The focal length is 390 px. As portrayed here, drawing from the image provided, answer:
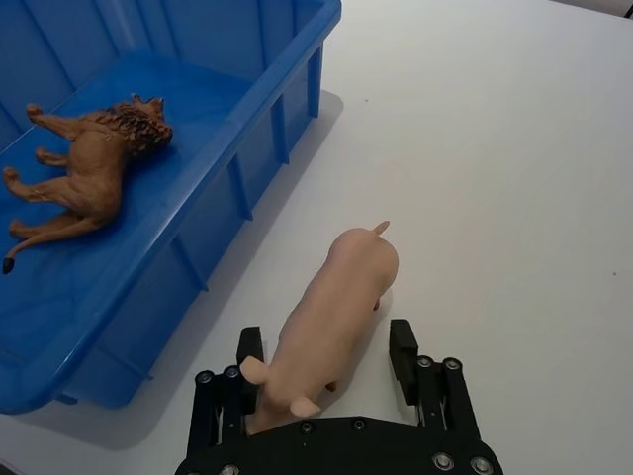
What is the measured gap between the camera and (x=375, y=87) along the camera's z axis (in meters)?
0.29

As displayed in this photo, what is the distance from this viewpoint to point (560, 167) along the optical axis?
9.86 inches

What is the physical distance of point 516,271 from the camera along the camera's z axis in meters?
0.21

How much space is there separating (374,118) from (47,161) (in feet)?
0.66

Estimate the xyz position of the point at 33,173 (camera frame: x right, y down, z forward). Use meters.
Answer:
(-0.166, -0.038, 0.228)

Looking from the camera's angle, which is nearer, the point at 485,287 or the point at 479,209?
the point at 485,287

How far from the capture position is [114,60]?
28.5cm

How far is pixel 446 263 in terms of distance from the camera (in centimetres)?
20.9

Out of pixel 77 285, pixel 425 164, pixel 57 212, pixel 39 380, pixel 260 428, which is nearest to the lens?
pixel 39 380

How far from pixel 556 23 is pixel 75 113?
40.4 centimetres

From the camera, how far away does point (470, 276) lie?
205 millimetres

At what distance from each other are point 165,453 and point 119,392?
31 mm

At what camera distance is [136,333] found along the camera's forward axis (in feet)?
0.49

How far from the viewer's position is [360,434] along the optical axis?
0.11 meters

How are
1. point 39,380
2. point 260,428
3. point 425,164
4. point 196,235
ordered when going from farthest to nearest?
1. point 425,164
2. point 196,235
3. point 260,428
4. point 39,380

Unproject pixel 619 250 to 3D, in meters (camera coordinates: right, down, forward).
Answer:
(0.172, 0.007, 0.217)

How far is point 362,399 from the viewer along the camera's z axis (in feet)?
0.56

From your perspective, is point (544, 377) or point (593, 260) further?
point (593, 260)

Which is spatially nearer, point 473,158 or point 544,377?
point 544,377

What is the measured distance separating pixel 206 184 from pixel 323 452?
0.10 metres

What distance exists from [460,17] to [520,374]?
12.48 inches

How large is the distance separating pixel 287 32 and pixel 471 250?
0.17 m

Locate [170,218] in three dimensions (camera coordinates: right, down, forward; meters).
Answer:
(-0.049, -0.007, 0.134)
